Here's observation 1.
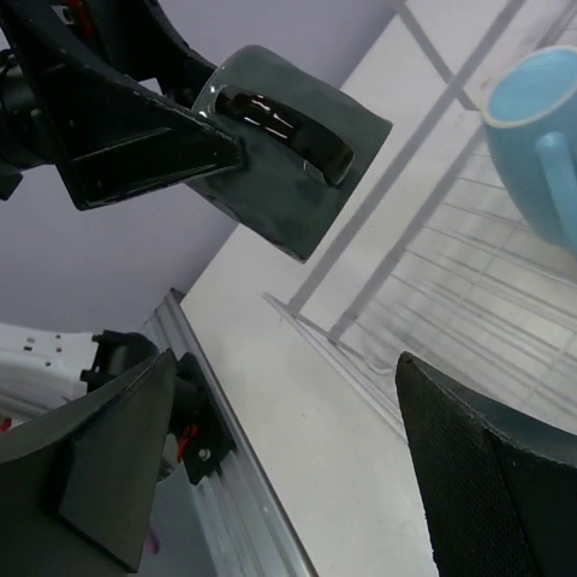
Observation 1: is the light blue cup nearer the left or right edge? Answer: Right
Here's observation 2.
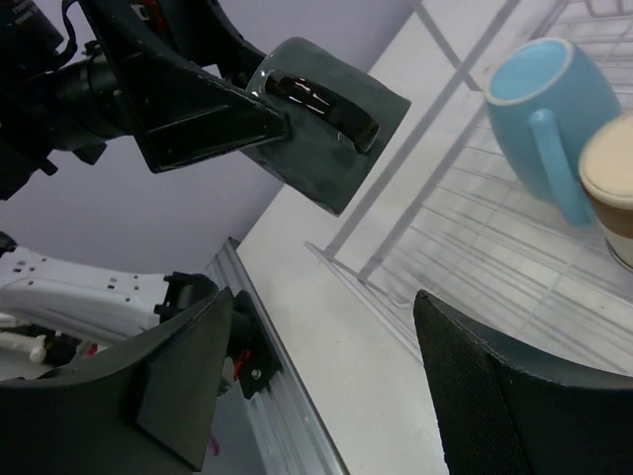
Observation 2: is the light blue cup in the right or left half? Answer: Right
